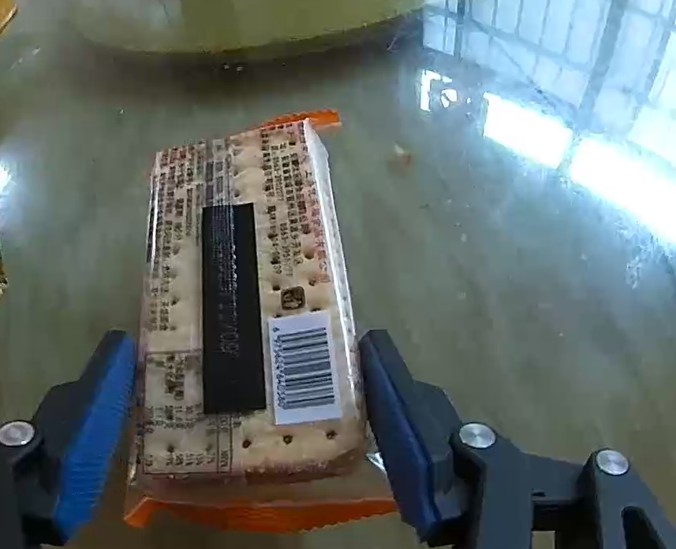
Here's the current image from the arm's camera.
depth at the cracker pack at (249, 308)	5 inches
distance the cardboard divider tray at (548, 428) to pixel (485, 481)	not visible
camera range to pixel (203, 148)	6 inches
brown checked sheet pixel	not in view
